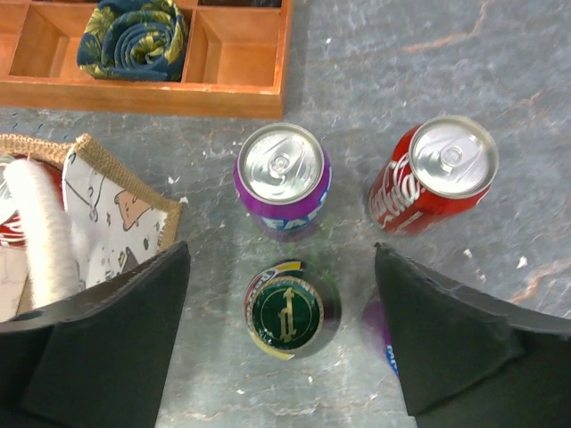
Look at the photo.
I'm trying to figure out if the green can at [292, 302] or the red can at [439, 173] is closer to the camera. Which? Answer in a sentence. From the camera's viewpoint, the closer of the green can at [292, 302] and the red can at [439, 173] is the green can.
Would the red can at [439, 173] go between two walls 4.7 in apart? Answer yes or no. Yes.
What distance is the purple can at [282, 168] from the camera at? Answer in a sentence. From where the picture was taken, the purple can at [282, 168] is about 21.6 cm away.
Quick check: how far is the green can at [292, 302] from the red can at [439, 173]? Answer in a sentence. The real-world distance between the green can at [292, 302] and the red can at [439, 173] is approximately 11.9 cm.
